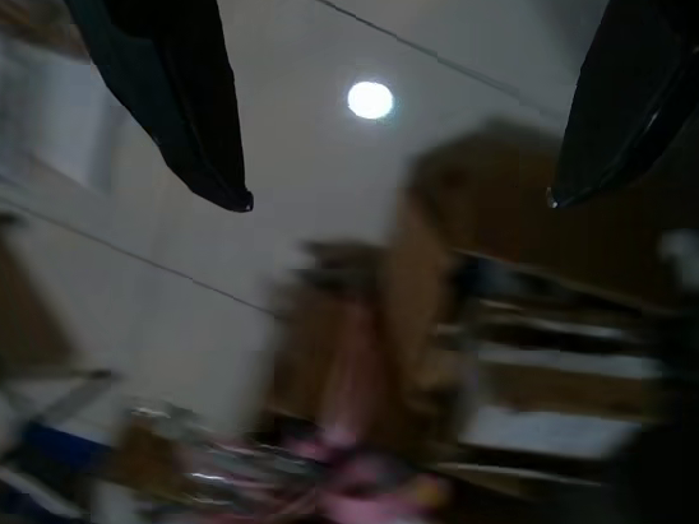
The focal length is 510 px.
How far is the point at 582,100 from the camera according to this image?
9.5 centimetres

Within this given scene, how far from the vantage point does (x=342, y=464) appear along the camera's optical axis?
94.4 cm

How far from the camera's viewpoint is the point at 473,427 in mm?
783

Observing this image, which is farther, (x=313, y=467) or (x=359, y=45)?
(x=313, y=467)

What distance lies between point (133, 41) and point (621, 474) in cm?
95.7

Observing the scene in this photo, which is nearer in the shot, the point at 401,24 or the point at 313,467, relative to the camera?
the point at 401,24

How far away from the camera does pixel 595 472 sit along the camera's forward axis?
82.4cm

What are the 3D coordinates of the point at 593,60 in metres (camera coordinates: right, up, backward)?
(0.044, 0.036, -0.089)

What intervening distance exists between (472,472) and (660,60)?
0.86 meters

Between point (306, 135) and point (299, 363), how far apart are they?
1.404ft

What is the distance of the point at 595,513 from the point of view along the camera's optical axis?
0.81 metres

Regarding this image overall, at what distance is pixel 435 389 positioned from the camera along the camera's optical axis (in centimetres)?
82.4

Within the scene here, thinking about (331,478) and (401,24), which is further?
(331,478)

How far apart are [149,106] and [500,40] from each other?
81.8 cm

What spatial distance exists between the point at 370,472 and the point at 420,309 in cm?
34.0

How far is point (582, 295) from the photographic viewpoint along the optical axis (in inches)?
31.42

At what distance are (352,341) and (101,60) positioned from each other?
0.87m

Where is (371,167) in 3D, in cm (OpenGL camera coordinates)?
(4.0, 16.8, -89.7)

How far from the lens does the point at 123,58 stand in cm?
6.7

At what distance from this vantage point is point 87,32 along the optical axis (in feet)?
0.21

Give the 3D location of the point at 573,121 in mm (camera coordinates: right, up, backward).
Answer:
(45, 28, -100)
